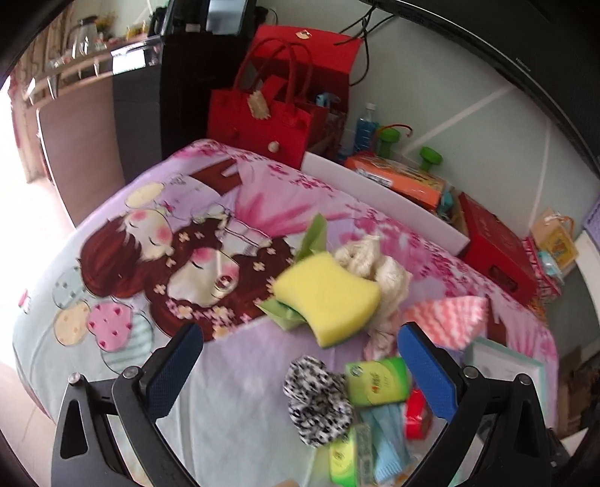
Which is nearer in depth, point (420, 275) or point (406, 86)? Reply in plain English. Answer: Comparing point (420, 275) with point (406, 86), the nearer to the camera is point (420, 275).
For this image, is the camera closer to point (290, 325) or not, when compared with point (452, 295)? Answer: Yep.
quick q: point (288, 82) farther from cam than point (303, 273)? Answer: Yep.
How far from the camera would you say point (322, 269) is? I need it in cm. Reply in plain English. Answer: Along the camera's viewing axis, point (322, 269) is 23.9 centimeters out.
